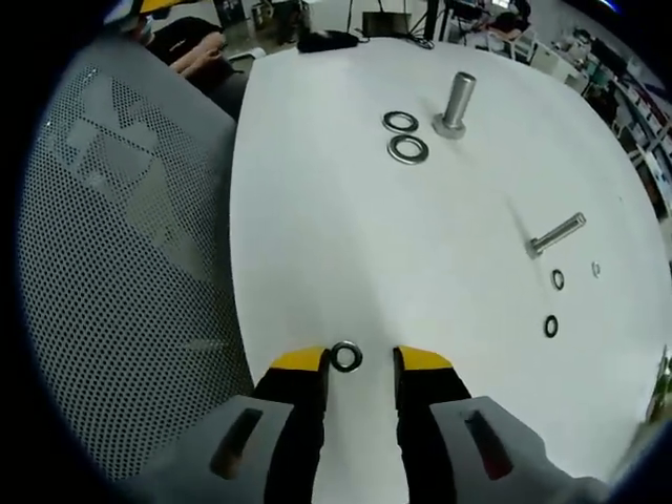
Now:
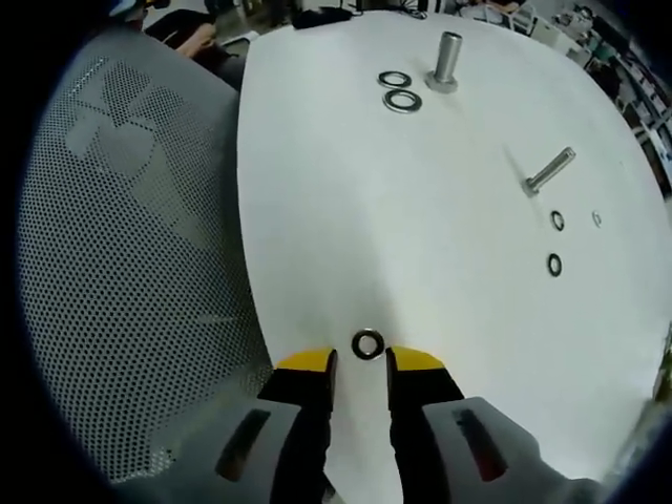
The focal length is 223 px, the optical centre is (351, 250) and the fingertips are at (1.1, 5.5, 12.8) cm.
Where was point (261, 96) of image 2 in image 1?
[260, 128]
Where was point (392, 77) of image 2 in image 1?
[398, 118]
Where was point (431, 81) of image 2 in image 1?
[438, 125]
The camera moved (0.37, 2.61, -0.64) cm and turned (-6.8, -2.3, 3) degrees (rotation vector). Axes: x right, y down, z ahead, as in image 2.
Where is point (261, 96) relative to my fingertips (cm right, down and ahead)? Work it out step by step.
Same point in image 1: (260, 128)
Lens distortion: too large to triangulate
Depth by eye: about 19.0 cm
Right of the camera: about -10.1 cm
Down from the camera: about -17.4 cm
From the fingertips = (right, down, depth) - fingertips = (-10.1, -17.4, 19.0) - (1.1, 5.5, 12.8) = (-11.2, -22.9, 6.2) cm
If I closed now, would that point be between the fingertips? no
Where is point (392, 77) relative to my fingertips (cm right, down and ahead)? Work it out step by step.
Same point in image 1: (398, 118)
Lens distortion: too large to triangulate
Depth by eye: about 18.0 cm
Right of the camera: about 4.3 cm
Down from the camera: about -18.4 cm
From the fingertips = (right, down, depth) - fingertips = (4.3, -18.4, 18.0) - (1.1, 5.5, 12.8) = (3.2, -23.9, 5.2) cm
If I closed now, would that point be between the fingertips? no
